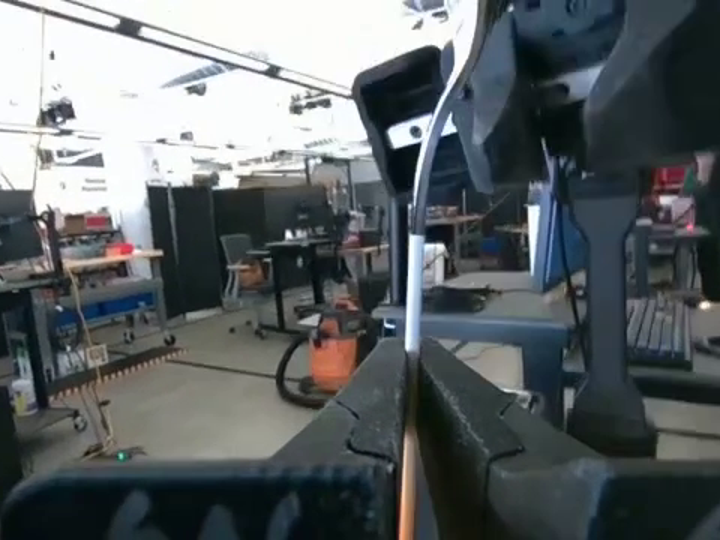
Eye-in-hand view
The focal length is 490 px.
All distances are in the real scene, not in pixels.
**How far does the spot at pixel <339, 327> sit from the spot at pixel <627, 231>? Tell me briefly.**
~3.20 metres

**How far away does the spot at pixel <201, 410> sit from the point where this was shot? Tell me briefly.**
The depth is 3.26 metres.

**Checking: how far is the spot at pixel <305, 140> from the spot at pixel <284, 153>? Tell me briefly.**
I'd say 0.30 metres.

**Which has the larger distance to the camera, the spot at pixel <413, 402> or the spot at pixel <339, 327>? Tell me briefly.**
My answer is the spot at pixel <339, 327>.

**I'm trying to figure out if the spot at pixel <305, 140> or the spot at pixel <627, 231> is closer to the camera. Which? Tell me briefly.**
The spot at pixel <627, 231>, it seems.

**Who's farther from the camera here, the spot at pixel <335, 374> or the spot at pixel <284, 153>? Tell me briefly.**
The more distant is the spot at pixel <284, 153>.

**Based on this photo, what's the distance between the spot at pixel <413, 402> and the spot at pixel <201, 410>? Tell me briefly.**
Around 3.47 metres, point to point.

